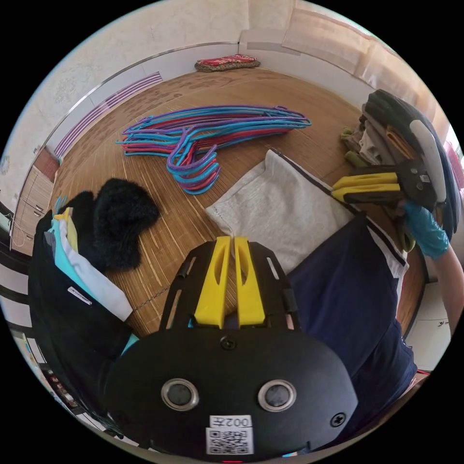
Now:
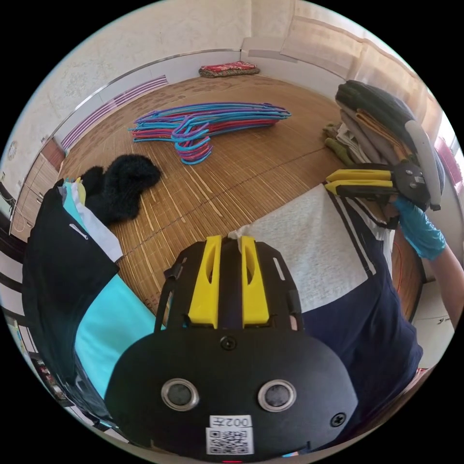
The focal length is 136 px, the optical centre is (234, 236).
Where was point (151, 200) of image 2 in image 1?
[152, 245]
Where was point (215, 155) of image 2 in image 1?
[223, 180]
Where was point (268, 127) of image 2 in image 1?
[282, 135]
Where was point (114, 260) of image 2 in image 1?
[124, 319]
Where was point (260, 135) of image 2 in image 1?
[274, 147]
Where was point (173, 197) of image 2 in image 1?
[178, 243]
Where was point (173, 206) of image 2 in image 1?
[180, 255]
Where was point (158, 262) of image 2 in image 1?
hidden
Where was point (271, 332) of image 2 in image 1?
on the gripper
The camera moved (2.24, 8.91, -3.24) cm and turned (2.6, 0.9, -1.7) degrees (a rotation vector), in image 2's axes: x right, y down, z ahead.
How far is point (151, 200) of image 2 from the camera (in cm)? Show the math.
Match in image 1: (152, 245)
Lens distortion: too large to triangulate
Depth by eye ≈ 23.2 cm
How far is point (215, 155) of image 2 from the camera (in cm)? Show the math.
Match in image 1: (223, 180)
Lens distortion: too large to triangulate
Depth by eye ≈ 27.4 cm
